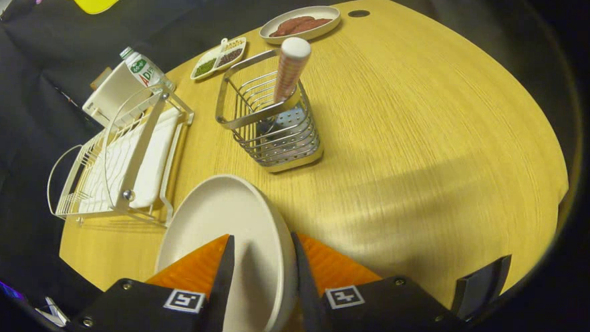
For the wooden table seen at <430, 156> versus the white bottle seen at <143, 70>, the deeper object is the white bottle.
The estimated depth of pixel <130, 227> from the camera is 10.4 inches.
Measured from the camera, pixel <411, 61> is 10.0 inches away.
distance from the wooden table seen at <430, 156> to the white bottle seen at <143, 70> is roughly 23.1 inches
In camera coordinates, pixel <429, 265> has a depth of 5.1 inches.
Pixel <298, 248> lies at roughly 5.0 inches from the camera.
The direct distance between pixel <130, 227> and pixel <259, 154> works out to 10.3 inches.
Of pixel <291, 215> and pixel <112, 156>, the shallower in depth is pixel <291, 215>.
